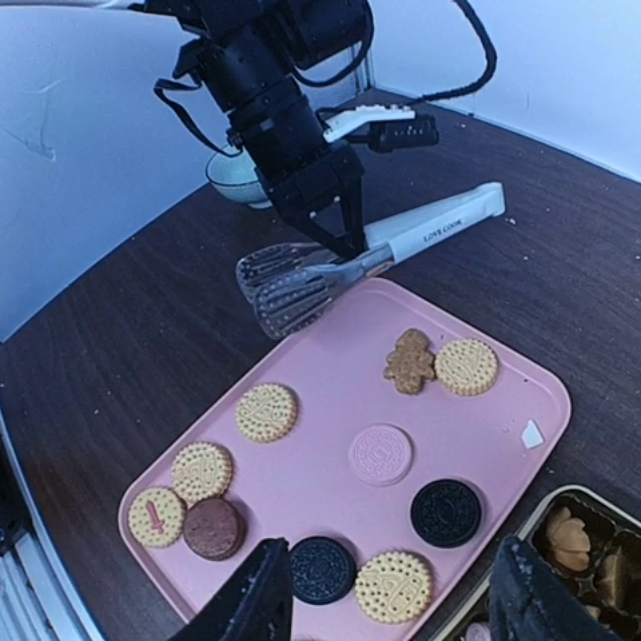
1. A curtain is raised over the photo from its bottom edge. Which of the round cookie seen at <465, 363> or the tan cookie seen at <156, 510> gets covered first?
the tan cookie
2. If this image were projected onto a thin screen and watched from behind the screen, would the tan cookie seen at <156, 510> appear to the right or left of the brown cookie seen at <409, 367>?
right
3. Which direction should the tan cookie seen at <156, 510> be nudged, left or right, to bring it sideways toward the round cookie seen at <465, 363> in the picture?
right
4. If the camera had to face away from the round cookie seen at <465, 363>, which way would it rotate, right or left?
left
